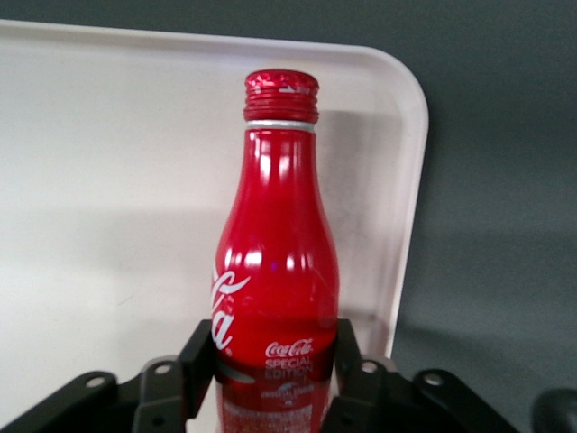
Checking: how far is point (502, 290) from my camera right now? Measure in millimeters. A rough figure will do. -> 169
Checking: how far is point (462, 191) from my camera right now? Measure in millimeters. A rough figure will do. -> 170
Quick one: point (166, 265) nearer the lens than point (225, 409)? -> no
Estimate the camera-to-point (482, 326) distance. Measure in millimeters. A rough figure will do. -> 171
